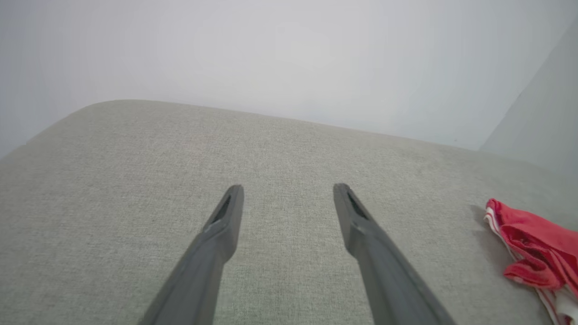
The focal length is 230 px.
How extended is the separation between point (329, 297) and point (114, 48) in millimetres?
638

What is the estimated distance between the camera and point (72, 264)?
0.564ft

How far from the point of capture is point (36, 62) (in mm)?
492

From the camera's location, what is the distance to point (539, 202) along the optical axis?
1.149 ft

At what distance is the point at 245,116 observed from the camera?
43.8 centimetres

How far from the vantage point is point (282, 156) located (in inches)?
12.58

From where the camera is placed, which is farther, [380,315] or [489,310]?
[489,310]

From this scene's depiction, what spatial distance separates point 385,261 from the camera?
0.07 metres

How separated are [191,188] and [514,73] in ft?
2.75

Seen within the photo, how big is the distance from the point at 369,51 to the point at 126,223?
1.867ft

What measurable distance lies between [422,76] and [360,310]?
59.6 cm

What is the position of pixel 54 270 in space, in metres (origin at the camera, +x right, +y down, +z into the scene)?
(-0.179, 0.083, 0.167)

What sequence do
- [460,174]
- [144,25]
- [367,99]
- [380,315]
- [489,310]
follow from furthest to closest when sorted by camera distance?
1. [367,99]
2. [144,25]
3. [460,174]
4. [489,310]
5. [380,315]

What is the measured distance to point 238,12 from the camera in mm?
466

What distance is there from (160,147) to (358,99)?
0.49 metres

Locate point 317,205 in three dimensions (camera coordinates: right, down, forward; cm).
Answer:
(3.2, 4.7, 25.5)

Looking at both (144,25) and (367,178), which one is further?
(144,25)

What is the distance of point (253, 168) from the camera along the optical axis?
289 mm

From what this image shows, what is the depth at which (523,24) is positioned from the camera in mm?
510

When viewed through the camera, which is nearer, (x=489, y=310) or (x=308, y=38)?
(x=489, y=310)

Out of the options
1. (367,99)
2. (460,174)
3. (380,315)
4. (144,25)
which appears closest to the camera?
(380,315)

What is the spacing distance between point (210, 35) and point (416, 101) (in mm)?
551

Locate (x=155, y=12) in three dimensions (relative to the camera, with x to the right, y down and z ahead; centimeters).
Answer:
(-27.8, -31.3, 45.7)
